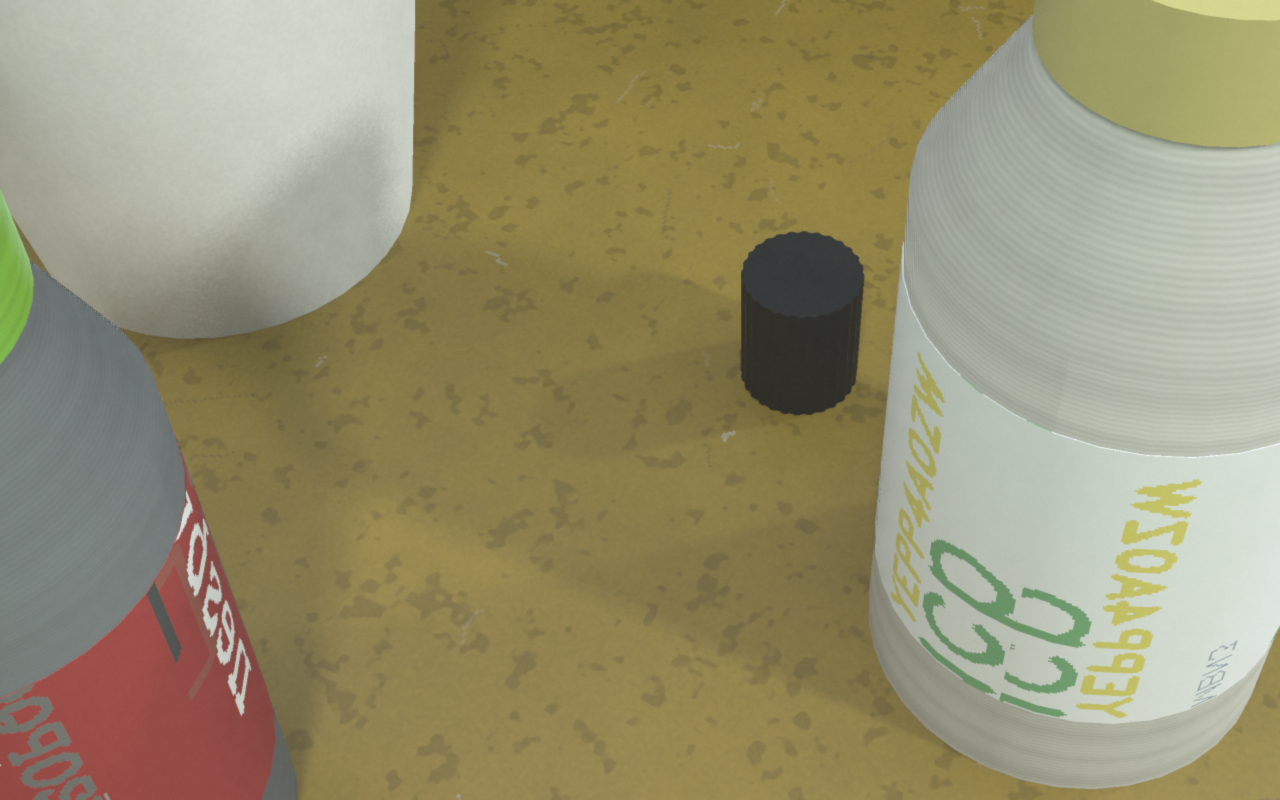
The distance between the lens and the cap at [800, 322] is 239 mm.
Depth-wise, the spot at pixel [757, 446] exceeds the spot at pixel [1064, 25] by 97 mm.
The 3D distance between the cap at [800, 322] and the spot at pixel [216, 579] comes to 91 mm.
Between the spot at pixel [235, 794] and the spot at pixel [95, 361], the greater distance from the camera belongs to the spot at pixel [235, 794].
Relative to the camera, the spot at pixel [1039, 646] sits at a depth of 194 mm.
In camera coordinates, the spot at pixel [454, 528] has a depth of 243 mm.
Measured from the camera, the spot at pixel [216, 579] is 181 mm away.
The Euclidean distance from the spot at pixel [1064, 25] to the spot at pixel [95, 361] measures 89 mm.
